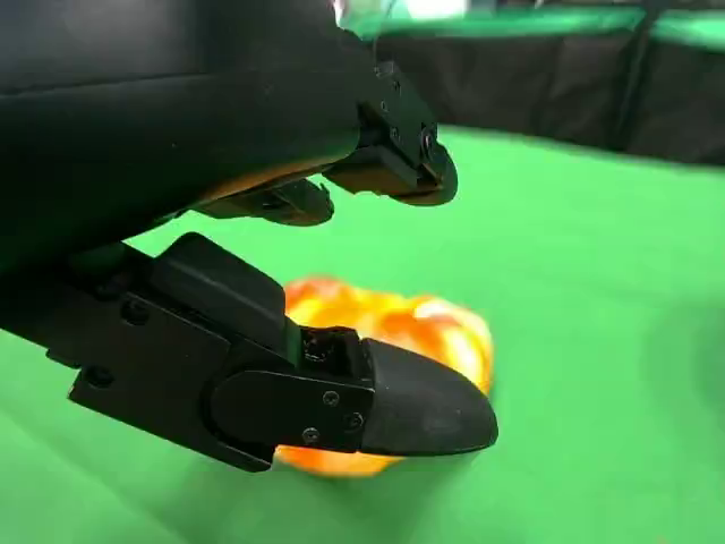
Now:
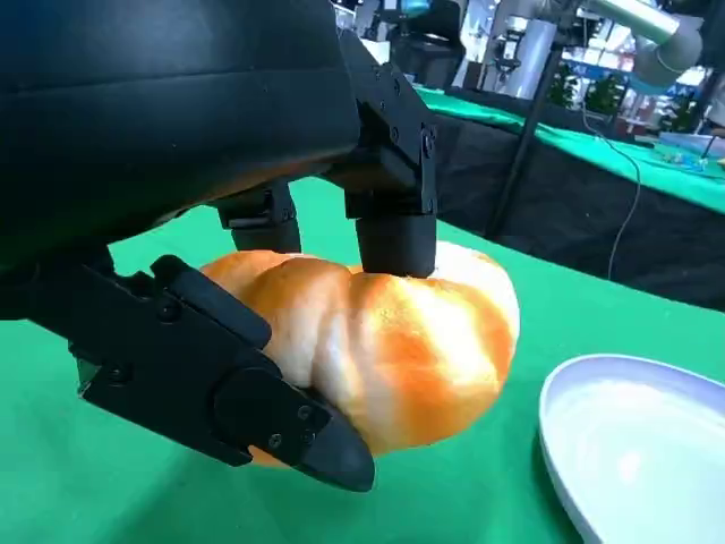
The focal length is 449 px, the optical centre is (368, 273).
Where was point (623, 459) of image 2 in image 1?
out of view
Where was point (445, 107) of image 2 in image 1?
[540, 25]
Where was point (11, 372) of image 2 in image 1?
hidden
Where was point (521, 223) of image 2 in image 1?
[648, 139]
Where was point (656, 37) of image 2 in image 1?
out of view
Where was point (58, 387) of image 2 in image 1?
hidden
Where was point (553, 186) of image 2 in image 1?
[685, 87]
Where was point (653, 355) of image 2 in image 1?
out of view
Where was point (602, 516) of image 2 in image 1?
out of view
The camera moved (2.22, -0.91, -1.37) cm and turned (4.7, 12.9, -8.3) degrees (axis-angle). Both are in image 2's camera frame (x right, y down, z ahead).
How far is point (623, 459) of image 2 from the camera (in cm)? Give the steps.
Match in image 1: out of view, so can't triangulate
Depth by eye ≈ 23.6 cm
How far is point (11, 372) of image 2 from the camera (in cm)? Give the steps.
Match in image 1: hidden, so can't triangulate
Depth by eye ≈ 21.0 cm
